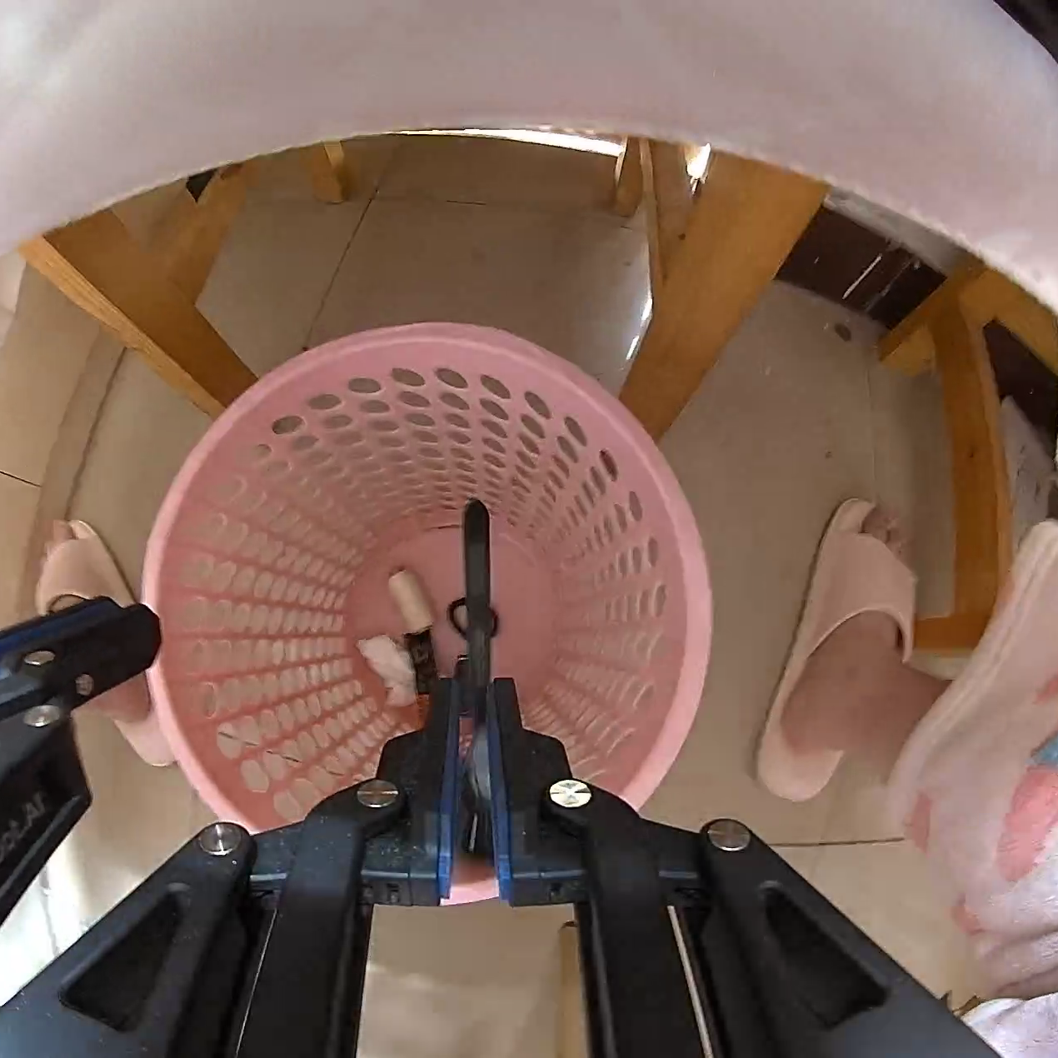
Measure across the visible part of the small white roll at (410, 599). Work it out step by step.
True size ~ 5.1 cm
Edges: (398, 569), (422, 630)
Apparent size = sqrt((422 - 398)**2 + (630 - 569)**2) = 66 px
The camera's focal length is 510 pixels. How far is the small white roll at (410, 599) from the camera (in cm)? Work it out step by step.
Distance = focal length * true size / apparent size = 510 * 5.1 / 66 = 39.4 cm
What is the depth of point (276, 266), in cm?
46.9
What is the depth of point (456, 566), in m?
0.401
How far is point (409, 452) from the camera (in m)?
0.302
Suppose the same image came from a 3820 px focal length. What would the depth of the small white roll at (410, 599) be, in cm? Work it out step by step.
Distance = focal length * true size / apparent size = 3820 * 5.1 / 66 = 295.2 cm
